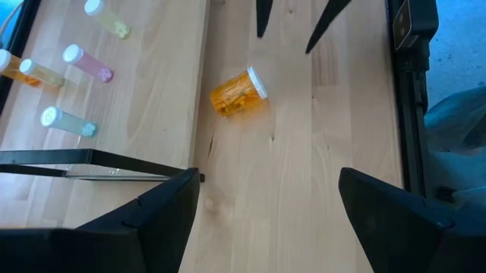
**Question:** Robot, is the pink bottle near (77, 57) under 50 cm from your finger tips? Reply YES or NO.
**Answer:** YES.

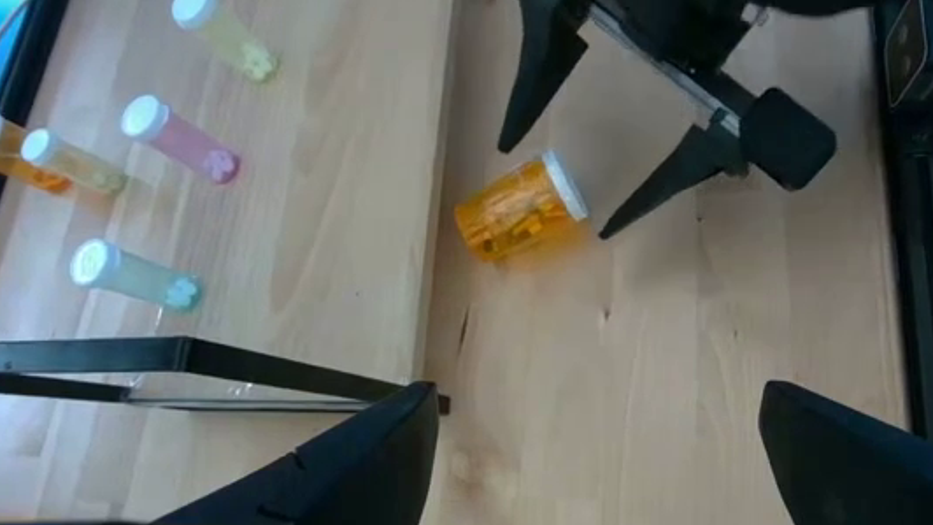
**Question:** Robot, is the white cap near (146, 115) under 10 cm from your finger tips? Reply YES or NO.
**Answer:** NO.

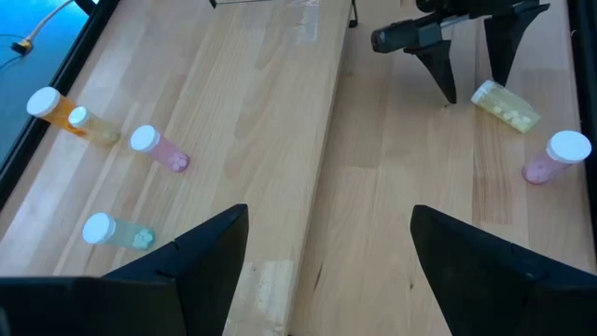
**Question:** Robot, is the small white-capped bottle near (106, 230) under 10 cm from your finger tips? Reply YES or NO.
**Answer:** NO.

